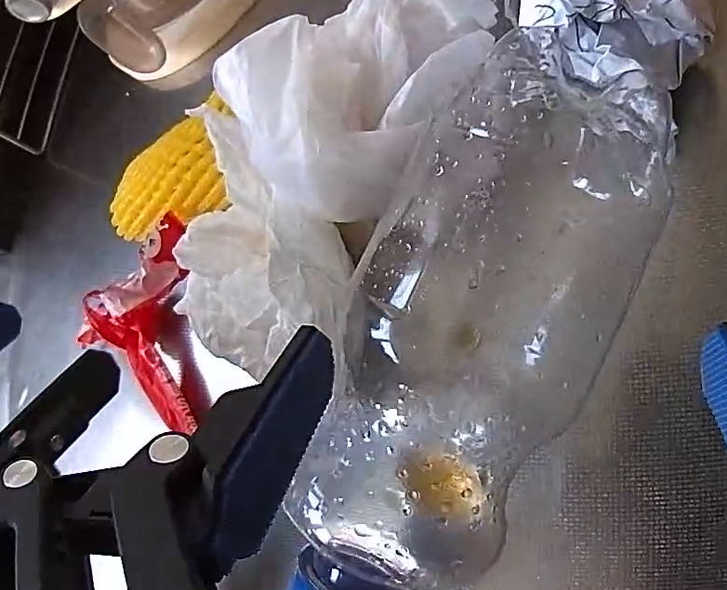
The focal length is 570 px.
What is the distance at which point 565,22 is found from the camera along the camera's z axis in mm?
115

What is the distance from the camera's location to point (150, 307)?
8.86 inches

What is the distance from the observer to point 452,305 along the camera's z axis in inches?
4.39

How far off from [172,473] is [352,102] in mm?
101

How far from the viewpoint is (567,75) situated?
116mm

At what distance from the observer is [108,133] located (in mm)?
303

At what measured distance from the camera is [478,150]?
0.366 feet

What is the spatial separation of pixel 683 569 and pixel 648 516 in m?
0.019

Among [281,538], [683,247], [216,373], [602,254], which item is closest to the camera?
[602,254]

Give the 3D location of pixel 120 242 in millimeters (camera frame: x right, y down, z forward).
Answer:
(-125, -21, 273)

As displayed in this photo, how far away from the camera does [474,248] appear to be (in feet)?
0.363

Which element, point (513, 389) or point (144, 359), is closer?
point (513, 389)

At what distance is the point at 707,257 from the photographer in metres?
0.132

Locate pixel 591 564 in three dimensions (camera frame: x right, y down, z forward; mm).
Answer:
(56, 77, 137)

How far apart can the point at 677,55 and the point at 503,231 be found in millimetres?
68

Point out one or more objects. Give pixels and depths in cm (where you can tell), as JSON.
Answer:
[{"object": "tissue", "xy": [310, 116], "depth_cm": 14.0}, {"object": "clear plastic bottle", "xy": [506, 283]}]

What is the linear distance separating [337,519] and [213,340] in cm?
7.0

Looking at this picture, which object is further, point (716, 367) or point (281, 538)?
point (281, 538)
